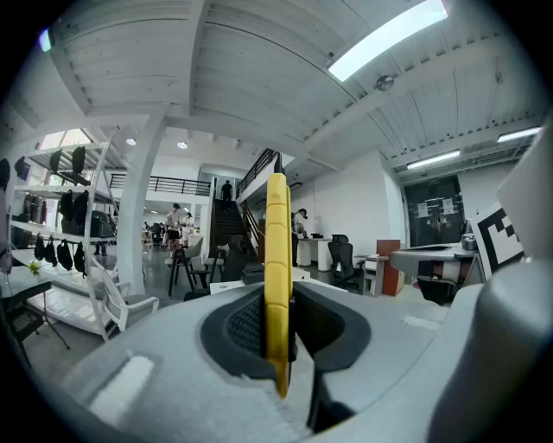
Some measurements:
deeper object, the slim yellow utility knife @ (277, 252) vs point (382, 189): point (382, 189)
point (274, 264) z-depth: 0.08 metres
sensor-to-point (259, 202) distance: 5.48 metres
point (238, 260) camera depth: 1.27 metres
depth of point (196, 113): 1.35 metres
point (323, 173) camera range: 3.38 metres
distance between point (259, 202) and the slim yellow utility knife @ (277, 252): 5.50 metres
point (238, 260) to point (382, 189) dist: 2.69 metres
